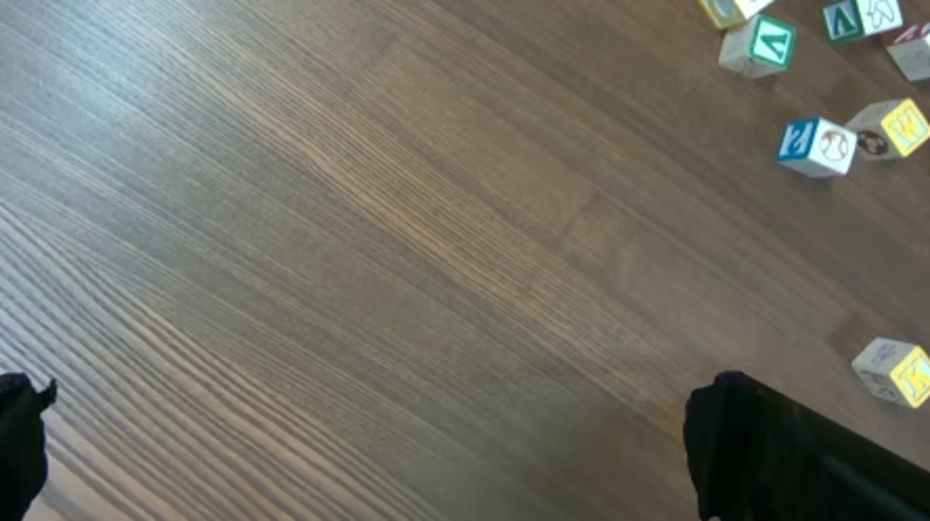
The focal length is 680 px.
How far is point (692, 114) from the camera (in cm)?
46.4
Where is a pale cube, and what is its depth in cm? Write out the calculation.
Location: (893, 367)
Edge pixels: (875, 394), (920, 349)
Span in the image = sqrt((920 - 875)**2 + (394 - 349)**2) = 64 px
Actual span ~ 4.2 cm
Distance from the camera = focal length * actual span / span in the image = 680 * 4.2 / 64 = 44.6 cm
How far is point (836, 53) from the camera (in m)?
0.485
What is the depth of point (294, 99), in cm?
42.3
